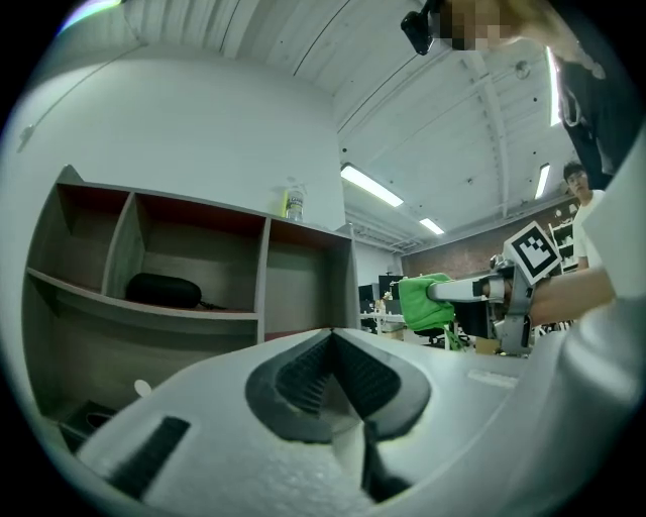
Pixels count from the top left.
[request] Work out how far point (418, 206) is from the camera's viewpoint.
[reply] The estimated depth of point (418, 206) from the camera is 2.91 m.
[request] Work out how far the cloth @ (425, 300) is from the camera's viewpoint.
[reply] The estimated depth of the cloth @ (425, 300) from the camera is 0.21 m.
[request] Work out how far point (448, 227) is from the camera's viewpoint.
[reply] The estimated depth of point (448, 227) from the camera is 3.71 m.
